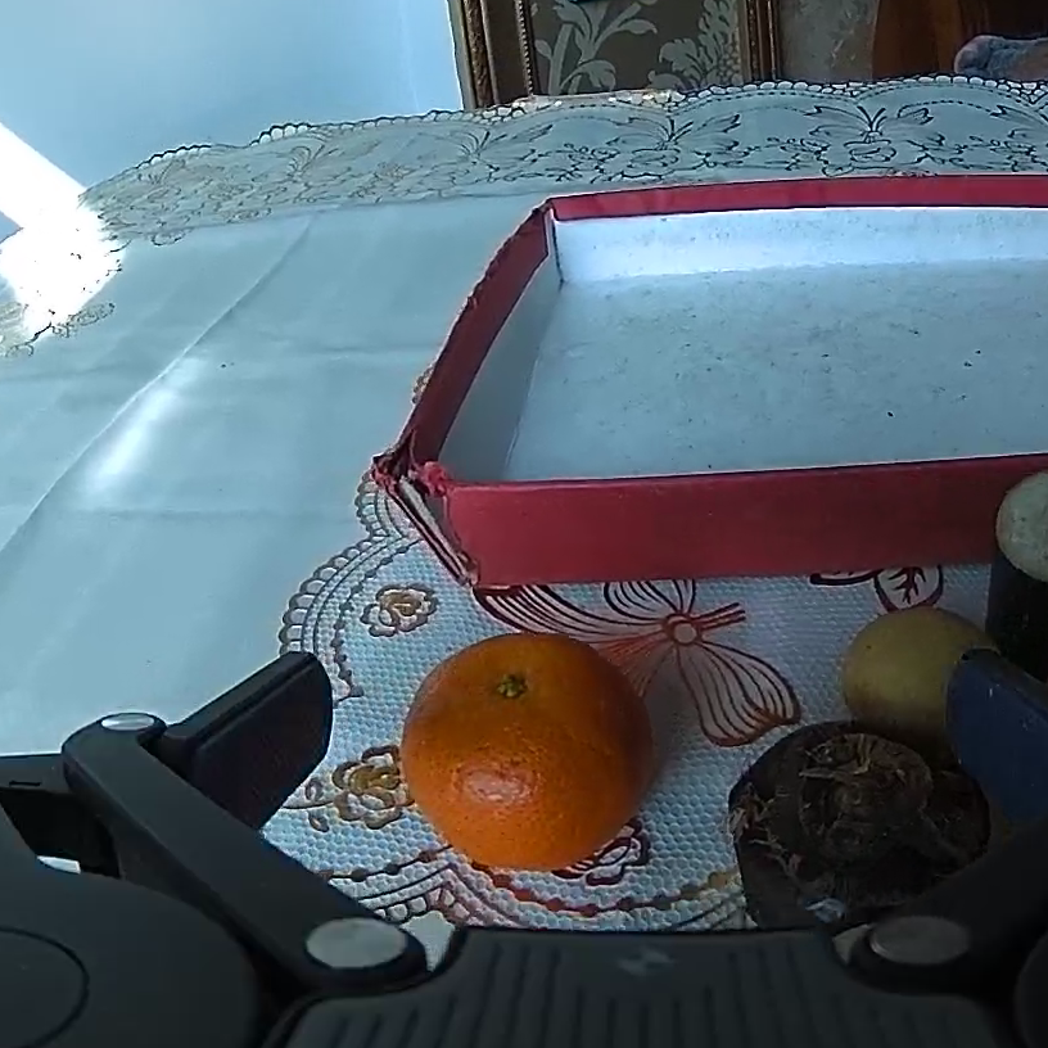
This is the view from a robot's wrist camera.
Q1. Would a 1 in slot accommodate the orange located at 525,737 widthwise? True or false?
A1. false

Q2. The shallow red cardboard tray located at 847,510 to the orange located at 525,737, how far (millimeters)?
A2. 87 mm

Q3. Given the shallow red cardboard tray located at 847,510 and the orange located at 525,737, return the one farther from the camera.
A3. the shallow red cardboard tray

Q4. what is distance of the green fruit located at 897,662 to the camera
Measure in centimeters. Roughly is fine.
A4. 17 cm

